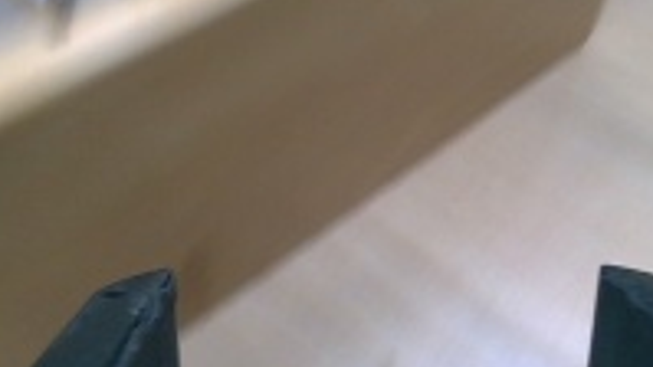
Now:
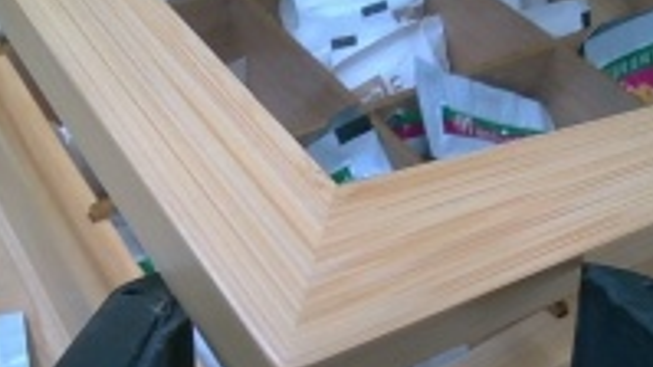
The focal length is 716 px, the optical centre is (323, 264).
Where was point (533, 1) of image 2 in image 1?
out of view
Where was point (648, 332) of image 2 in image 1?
on the gripper
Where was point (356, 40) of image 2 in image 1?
out of view
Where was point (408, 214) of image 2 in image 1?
out of view
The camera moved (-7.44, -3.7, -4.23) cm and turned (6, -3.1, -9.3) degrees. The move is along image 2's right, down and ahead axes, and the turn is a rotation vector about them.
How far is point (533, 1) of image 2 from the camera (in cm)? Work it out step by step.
Match in image 1: out of view, so can't triangulate
Estimated depth ≈ 27.2 cm
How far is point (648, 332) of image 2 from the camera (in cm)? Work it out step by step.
Match in image 1: it moves with the camera, so can't triangulate
Estimated depth ≈ 7.9 cm
